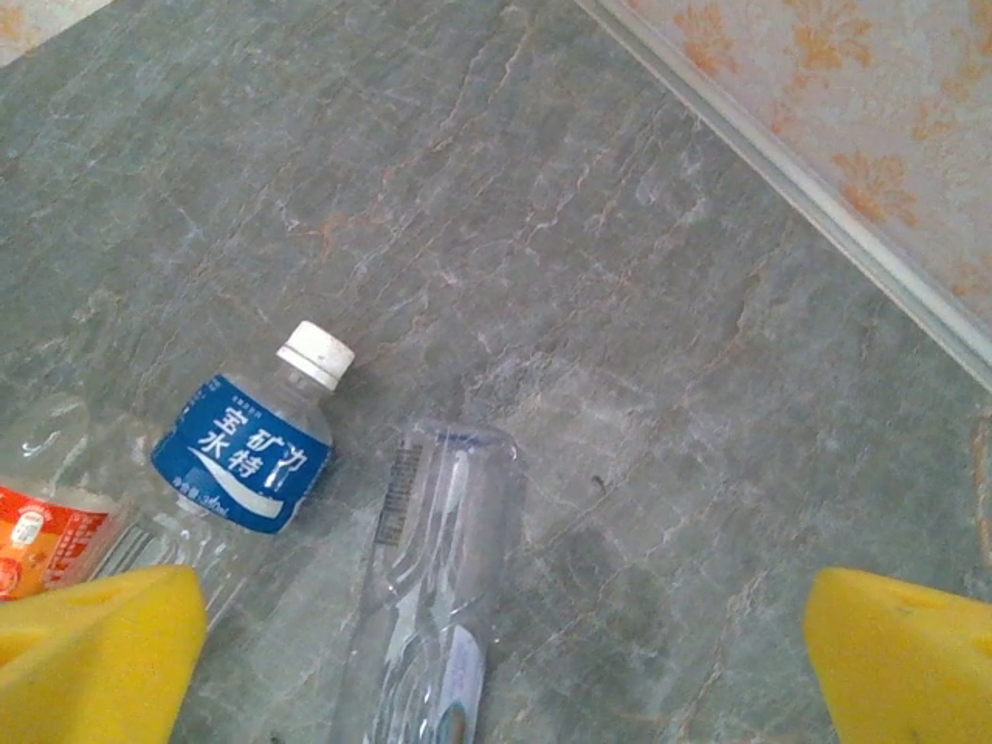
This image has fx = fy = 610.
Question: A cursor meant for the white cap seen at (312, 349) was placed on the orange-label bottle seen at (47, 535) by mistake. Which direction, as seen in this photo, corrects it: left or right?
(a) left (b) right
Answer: (b) right

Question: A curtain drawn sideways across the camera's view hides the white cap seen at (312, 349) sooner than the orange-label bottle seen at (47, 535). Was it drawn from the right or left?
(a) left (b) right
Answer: (b) right

